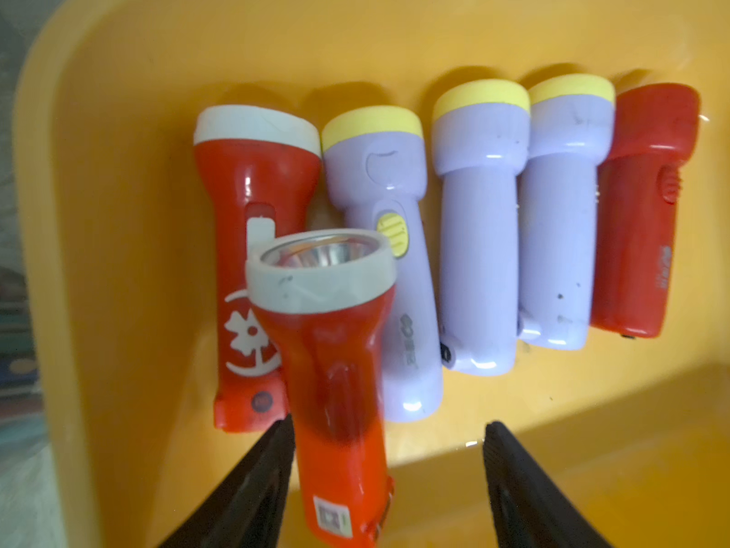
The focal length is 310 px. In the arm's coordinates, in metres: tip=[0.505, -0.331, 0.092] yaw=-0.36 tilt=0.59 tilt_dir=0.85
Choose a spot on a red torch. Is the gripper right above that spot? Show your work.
Red torch: pixel (331, 360)
Spot straight below the gripper: (389, 431)
Error right in the image ≈ -0.019 m
Error up in the image ≈ 0.025 m
Image right, in the arm's axes = (cos(yaw), sin(yaw)) = (cos(-0.36), sin(-0.36)) = (0.936, -0.352)
Image up, in the arm's axes = (-sin(yaw), cos(yaw)) = (0.352, 0.936)
Move = error right × image right + error up × image up = -0.019 × (0.936, -0.352) + 0.025 × (0.352, 0.936) = (-0.009, 0.030) m
New position = tip + move = (0.505, -0.331) + (-0.009, 0.030) = (0.496, -0.301) m
Distance to move = √((-0.009)² + 0.030²) = 0.031 m
Lined up (within 0.02 m)? 0.031 ≥ 0.02, so no
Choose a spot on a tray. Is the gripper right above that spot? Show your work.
Tray: pixel (678, 450)
Spot straight below the gripper: (389, 431)
Error right in the image ≈ 0.197 m
Error up in the image ≈ -0.050 m
Image right, in the arm's axes = (cos(yaw), sin(yaw)) = (cos(-0.36), sin(-0.36)) = (0.936, -0.352)
Image up, in the arm's axes = (-sin(yaw), cos(yaw)) = (0.352, 0.936)
Move = error right × image right + error up × image up = 0.197 × (0.936, -0.352) + (-0.050) × (0.352, 0.936) = (0.167, -0.116) m
New position = tip + move = (0.505, -0.331) + (0.167, -0.116) = (0.672, -0.447) m
Distance to move = √(0.167² + (-0.116)²) = 0.203 m
Lined up (within 0.02 m)? 0.203 ≥ 0.02, so no
